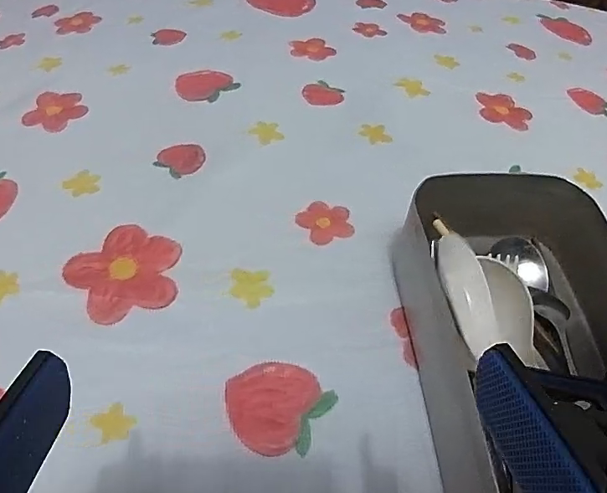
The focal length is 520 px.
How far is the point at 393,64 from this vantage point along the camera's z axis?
458 mm

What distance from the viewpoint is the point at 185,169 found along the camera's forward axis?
0.341 metres

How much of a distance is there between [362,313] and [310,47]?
29.4 cm

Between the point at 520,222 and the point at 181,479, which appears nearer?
the point at 181,479

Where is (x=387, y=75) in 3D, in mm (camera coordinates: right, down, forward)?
(77, -153, 442)

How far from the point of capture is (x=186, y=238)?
30.2 centimetres

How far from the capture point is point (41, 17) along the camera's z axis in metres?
0.490

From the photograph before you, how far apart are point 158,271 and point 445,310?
159 mm

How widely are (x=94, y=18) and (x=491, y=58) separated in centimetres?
43.1

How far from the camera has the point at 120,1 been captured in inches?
20.50

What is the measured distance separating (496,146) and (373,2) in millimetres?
276

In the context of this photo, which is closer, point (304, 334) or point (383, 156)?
point (304, 334)

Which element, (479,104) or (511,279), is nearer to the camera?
(511,279)

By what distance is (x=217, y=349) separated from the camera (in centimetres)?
25.7

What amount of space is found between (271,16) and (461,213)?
33.3cm

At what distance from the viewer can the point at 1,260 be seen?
0.908 ft

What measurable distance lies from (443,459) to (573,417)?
0.490 feet

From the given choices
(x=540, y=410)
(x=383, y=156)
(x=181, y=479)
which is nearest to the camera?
(x=540, y=410)

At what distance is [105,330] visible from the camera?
256 mm

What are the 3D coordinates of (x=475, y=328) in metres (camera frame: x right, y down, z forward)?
(0.078, 0.038, 0.223)

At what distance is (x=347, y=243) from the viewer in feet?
1.019

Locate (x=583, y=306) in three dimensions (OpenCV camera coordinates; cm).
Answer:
(17.5, 4.0, 28.7)

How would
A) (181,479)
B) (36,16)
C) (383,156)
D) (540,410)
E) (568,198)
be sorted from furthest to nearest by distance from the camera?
(36,16)
(383,156)
(568,198)
(181,479)
(540,410)
